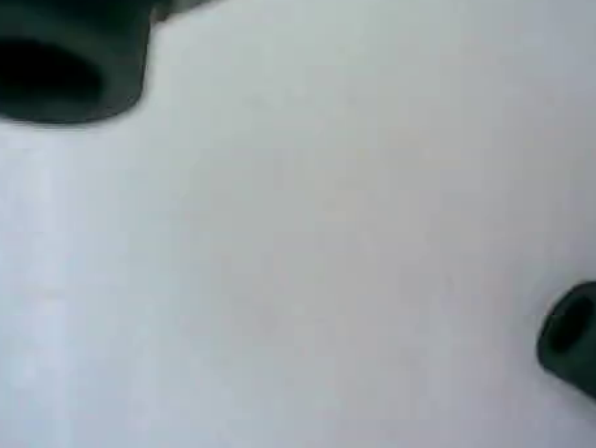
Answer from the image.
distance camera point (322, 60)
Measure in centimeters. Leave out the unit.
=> 22.6
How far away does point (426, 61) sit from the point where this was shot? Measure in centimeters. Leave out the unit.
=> 22.1
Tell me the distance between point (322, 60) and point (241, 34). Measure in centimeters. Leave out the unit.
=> 3.3
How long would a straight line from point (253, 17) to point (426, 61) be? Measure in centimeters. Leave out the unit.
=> 7.0
